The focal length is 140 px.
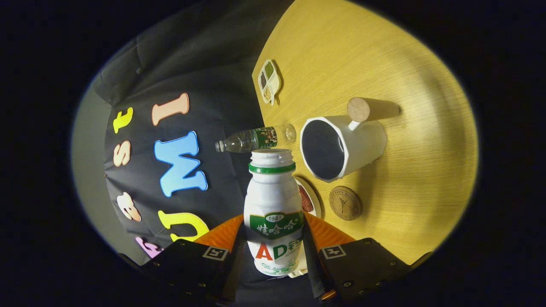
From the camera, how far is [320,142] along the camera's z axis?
14.6 centimetres

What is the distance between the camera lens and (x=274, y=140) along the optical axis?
1.122ft

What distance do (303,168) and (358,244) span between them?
11.96 inches

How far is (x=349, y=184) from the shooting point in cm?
21.7

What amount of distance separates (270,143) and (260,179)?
0.243 metres

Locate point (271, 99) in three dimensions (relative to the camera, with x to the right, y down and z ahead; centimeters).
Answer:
(-2.0, -23.1, 43.2)

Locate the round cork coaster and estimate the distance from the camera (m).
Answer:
[345, 203], 0.225 m

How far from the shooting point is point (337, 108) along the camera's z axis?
212 millimetres

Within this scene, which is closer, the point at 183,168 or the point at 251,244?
the point at 251,244

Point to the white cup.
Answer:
(341, 147)

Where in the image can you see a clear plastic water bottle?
[256, 140]

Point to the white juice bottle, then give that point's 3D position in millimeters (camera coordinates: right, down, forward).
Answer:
[274,213], at (-2, 48, 100)

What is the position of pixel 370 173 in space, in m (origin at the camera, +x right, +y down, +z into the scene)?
(0.135, 0.025, 0.171)

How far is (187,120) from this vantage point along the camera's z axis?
2.060ft

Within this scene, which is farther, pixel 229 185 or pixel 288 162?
pixel 229 185

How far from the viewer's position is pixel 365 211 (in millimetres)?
184

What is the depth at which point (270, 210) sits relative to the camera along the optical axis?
3.93 inches

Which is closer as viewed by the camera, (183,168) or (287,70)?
(287,70)

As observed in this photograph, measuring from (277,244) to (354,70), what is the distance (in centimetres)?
26.9

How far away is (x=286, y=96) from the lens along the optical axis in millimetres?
360

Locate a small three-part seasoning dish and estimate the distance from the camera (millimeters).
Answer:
[269,81], 398 millimeters

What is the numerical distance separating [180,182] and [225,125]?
1.368 ft

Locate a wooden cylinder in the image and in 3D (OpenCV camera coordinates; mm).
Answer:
[371,109], at (61, -37, 70)
